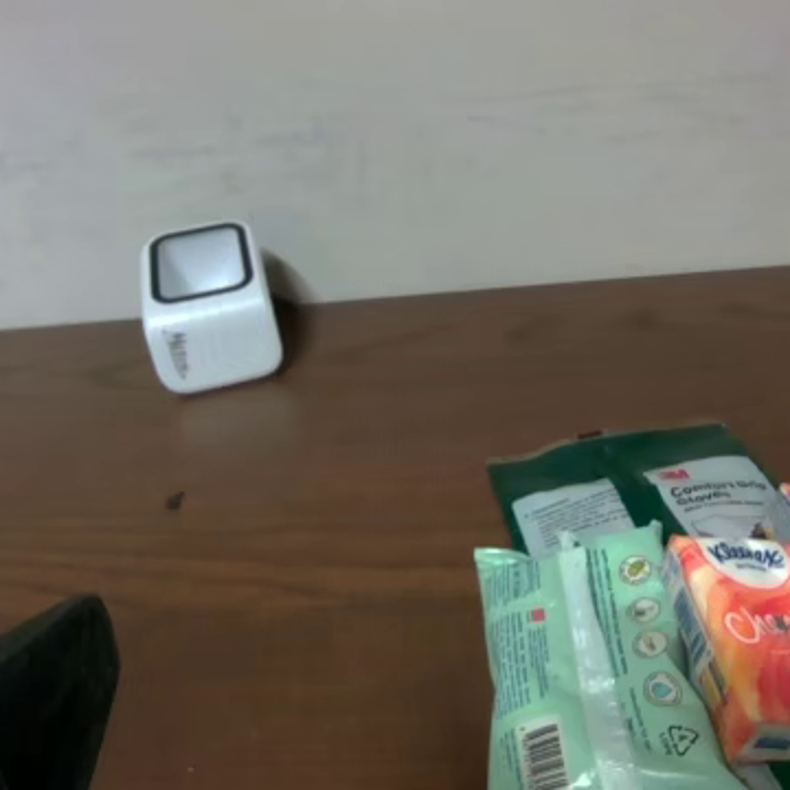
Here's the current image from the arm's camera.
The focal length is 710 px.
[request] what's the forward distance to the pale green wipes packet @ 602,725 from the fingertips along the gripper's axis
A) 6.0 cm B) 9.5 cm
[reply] B)
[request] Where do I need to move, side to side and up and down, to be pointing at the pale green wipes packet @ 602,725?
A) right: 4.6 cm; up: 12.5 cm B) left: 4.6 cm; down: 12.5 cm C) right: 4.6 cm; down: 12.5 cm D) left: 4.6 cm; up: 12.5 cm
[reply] C)
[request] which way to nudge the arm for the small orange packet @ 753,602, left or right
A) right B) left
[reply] A)
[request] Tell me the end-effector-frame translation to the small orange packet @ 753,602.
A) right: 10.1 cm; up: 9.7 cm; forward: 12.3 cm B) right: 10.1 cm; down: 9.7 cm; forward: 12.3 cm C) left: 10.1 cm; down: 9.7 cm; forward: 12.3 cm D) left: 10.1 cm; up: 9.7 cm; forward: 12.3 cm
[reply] B)
